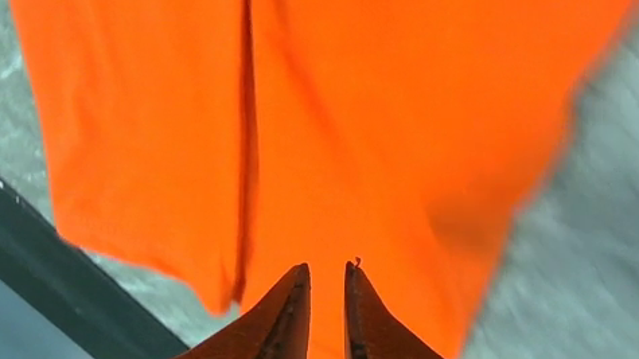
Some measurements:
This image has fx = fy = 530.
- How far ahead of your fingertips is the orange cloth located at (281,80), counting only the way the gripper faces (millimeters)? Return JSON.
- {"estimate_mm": 70}
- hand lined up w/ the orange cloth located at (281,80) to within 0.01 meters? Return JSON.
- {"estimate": false}
